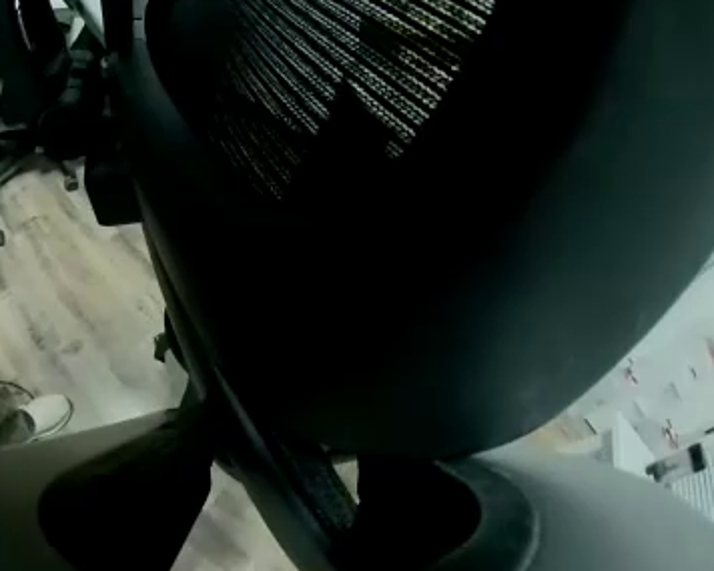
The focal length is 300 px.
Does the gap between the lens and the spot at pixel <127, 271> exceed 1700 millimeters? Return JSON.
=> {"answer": false}
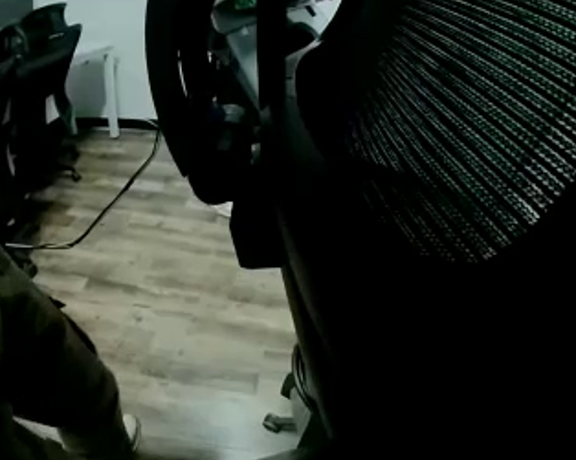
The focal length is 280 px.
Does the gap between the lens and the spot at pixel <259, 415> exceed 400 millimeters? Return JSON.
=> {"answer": true}
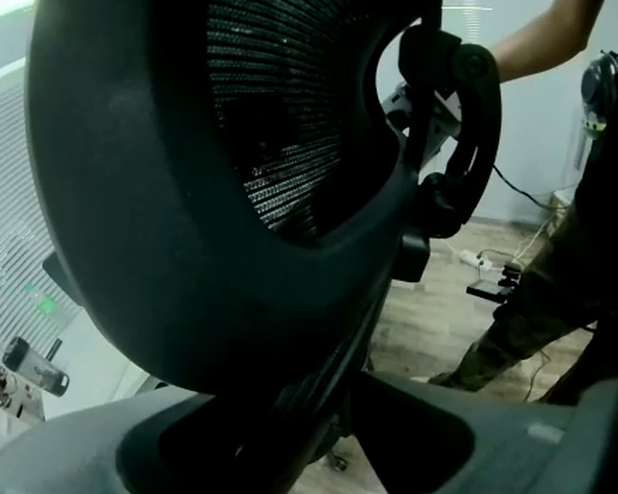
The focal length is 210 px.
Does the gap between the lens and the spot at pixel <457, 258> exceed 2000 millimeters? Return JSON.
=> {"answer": false}
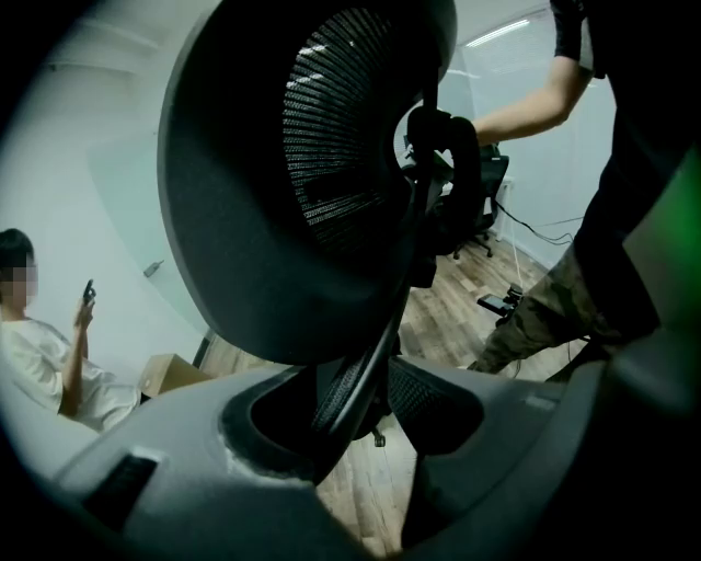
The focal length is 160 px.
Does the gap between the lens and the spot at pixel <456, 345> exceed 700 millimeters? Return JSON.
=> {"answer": true}
